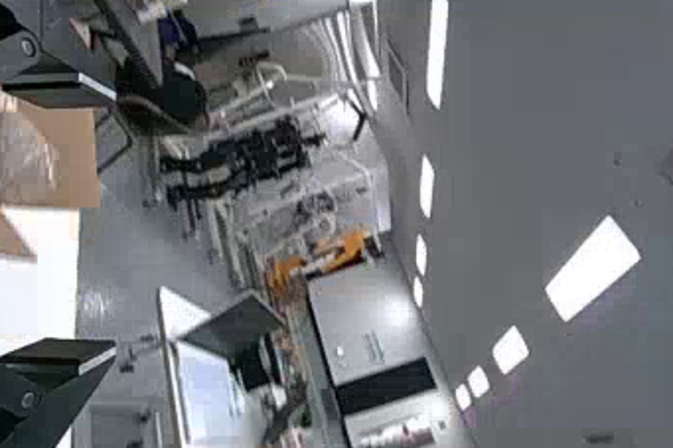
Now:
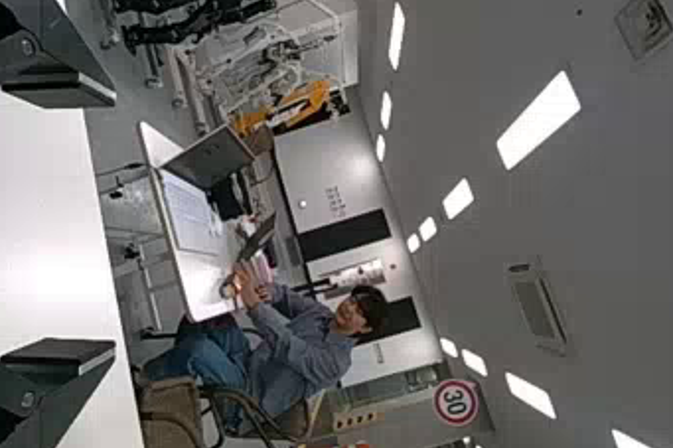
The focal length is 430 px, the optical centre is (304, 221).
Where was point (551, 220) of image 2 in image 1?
[630, 381]
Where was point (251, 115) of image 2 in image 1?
[286, 262]
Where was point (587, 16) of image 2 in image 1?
[626, 166]
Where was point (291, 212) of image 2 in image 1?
[327, 361]
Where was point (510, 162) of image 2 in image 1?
[566, 313]
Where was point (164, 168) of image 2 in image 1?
[182, 340]
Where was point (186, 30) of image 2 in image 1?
[225, 187]
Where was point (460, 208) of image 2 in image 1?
[514, 361]
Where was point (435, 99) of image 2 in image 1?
[472, 245]
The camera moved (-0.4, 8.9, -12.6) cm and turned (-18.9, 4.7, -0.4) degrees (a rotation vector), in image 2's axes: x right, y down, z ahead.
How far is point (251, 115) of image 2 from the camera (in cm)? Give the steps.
Same point in image 1: (286, 262)
Lens distortion: small
With the camera's turn undone = (286, 262) rotated by (18.9, -4.7, 0.4) degrees = (249, 118)
Shift in y = 118 - 115 = 3 px, too small to triangulate
Estimated depth: about 696.6 cm
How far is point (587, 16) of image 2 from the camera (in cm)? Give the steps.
Same point in image 1: (626, 166)
Lens distortion: small
With the camera's turn undone = (626, 166) rotated by (18.9, -4.7, 0.4) degrees = (603, 20)
Shift in x = 603 - 587 = 16 px
Pixels from centre = 603 - 304 = 299 px
Depth = (focal length * move right - pixels from centre * move ahead) / shift = (430 * (-0.4) - 299 * (-12.6)) / 16 = (-172 - (-3767.4)) / 16 = 3595.4 / 16 = 224.7 cm
